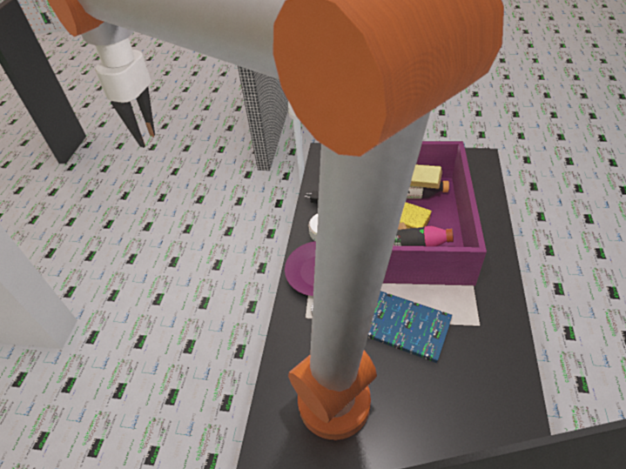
How far from the bottle seen at (423, 237) is the point at (452, 19), in meters? Number only.
0.78

Measure how far the book seen at (409, 326) and the point at (552, 223) are from each other. (Unit: meters) Number only.
1.44

Measure the straight-line distance from the point at (32, 218) to the point at (461, 45). (Unit: meters) Number only.
2.56

Estimate, in the real 3D scene, the distance from the point at (120, 3) to the point at (467, 211). (Unit: meters) Number only.
0.84

